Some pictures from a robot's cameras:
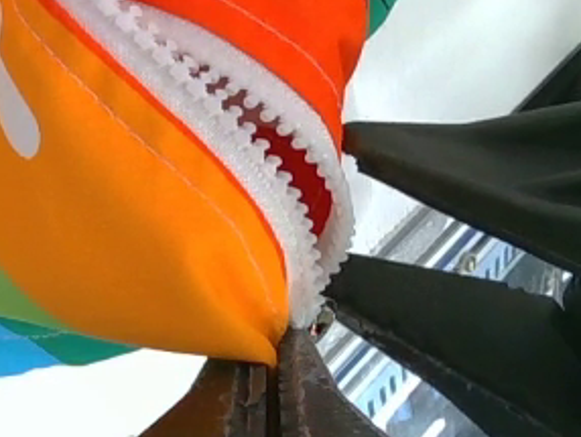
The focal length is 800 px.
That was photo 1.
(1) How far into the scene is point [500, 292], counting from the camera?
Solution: 193 mm
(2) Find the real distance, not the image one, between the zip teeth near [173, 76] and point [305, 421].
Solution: 54 mm
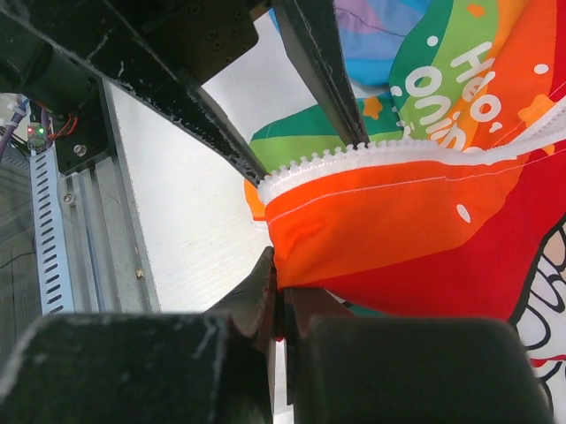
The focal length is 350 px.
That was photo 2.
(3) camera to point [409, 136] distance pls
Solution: 268 mm
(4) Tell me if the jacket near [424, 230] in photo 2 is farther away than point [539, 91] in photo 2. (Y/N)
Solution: N
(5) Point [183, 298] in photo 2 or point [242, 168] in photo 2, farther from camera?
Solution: Point [183, 298] in photo 2
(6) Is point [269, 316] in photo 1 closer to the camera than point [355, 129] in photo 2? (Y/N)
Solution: Y
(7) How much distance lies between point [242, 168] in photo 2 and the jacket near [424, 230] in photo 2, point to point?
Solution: 76 mm
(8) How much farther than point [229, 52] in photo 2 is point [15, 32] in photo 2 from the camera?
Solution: 143 mm
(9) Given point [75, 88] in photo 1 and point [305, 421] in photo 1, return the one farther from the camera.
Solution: Point [75, 88] in photo 1
